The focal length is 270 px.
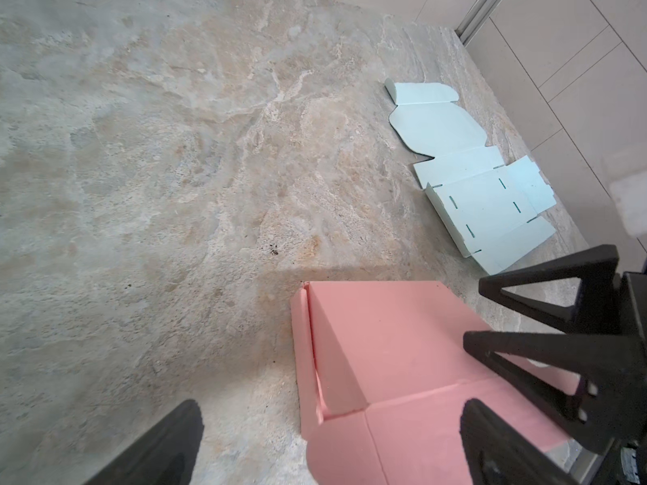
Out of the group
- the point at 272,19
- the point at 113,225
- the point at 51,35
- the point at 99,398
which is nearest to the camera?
the point at 99,398

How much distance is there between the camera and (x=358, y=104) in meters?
0.40

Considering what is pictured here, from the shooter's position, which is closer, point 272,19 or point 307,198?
point 307,198

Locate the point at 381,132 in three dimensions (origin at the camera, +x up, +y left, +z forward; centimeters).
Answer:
(14.6, -8.4, 39.6)

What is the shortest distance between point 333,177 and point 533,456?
0.964 feet

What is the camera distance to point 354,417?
0.13 meters

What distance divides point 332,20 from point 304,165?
0.30m

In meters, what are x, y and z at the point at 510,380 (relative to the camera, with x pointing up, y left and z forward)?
(-0.080, -0.116, 0.160)

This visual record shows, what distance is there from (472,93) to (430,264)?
42.2 centimetres

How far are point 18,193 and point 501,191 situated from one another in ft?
1.91

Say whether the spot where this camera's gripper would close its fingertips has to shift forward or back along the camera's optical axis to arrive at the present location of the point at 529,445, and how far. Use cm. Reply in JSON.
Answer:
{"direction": "back", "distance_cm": 2.8}

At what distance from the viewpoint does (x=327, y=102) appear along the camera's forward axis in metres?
0.38

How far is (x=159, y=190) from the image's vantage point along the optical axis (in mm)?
243

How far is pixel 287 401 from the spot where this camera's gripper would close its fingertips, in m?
0.14

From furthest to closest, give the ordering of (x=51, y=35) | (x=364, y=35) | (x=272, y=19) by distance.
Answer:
1. (x=364, y=35)
2. (x=272, y=19)
3. (x=51, y=35)

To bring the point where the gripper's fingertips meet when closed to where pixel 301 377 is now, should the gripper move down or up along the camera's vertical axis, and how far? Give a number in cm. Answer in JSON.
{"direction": "down", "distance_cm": 4.4}

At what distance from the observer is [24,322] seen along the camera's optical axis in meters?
0.18

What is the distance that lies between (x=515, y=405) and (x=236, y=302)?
0.21 metres

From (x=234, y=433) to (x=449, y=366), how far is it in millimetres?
156

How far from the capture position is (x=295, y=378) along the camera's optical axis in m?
0.22

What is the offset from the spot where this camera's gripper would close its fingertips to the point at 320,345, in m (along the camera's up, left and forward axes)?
(-0.010, 0.003, 0.088)

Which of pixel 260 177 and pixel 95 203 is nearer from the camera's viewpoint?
pixel 95 203

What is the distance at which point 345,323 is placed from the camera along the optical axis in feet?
0.59

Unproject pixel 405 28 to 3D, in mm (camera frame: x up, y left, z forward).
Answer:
(395, -164, 558)

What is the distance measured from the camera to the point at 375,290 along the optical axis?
0.22 meters

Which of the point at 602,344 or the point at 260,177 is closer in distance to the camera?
the point at 602,344

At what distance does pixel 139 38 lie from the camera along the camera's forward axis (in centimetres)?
30.0
